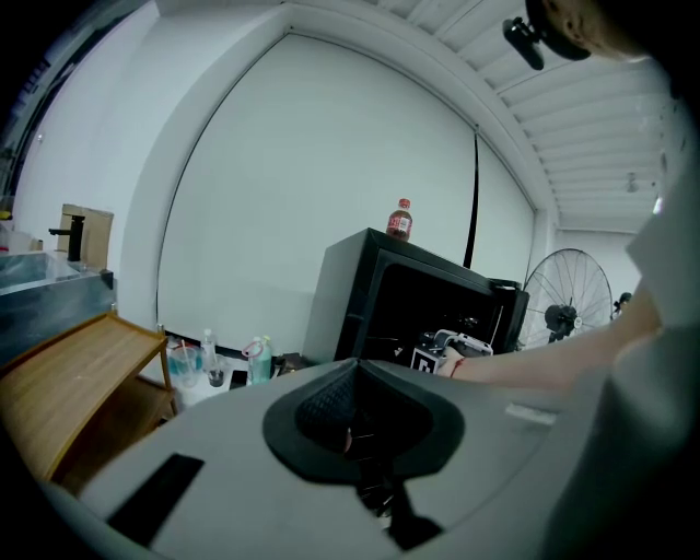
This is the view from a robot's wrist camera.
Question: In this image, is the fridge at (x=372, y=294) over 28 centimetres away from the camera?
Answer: nope

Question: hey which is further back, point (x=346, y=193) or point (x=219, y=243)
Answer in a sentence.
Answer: The farther one is point (x=346, y=193).

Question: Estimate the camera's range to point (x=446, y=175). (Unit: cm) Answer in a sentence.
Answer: I'd estimate 90.9 centimetres.

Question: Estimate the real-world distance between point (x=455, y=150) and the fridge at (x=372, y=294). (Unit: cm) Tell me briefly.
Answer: Approximately 144.0 centimetres.

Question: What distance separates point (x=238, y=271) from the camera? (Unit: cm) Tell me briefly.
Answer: About 59.8 centimetres from the camera.

